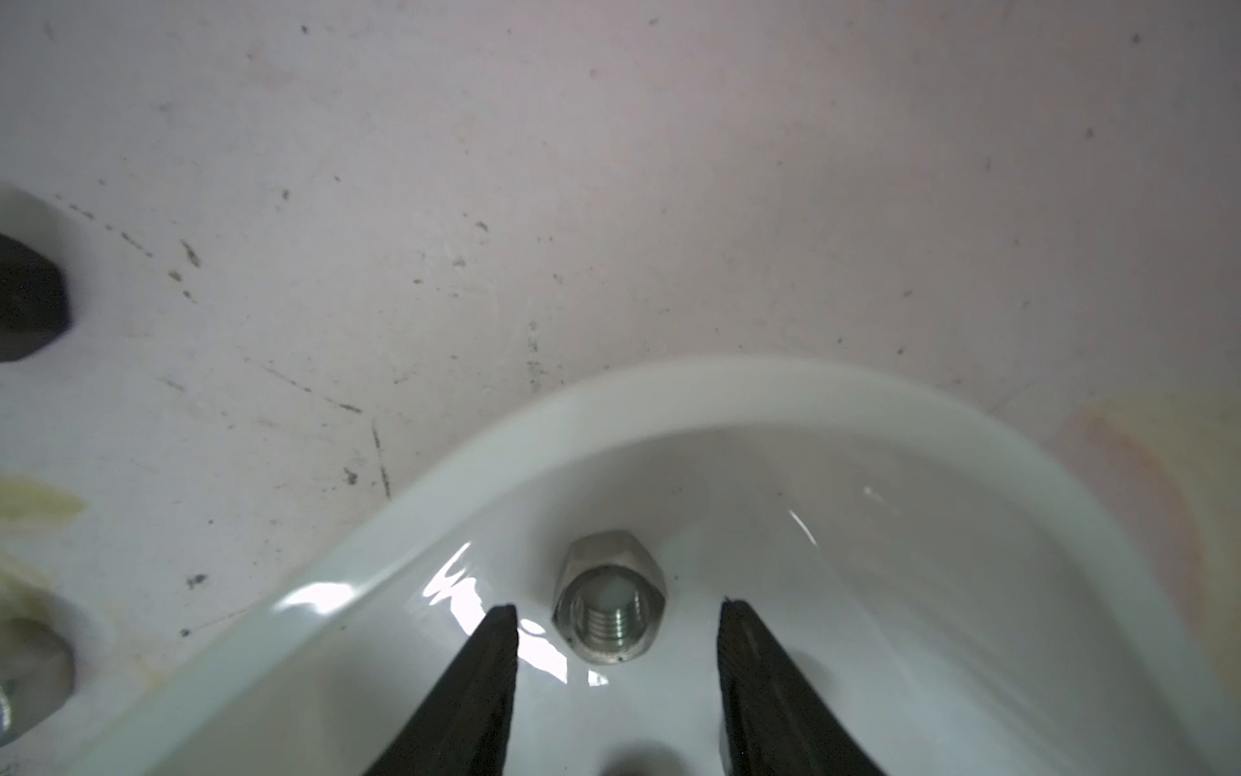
- width (the silver nut at (609, 586)) (mm): 26
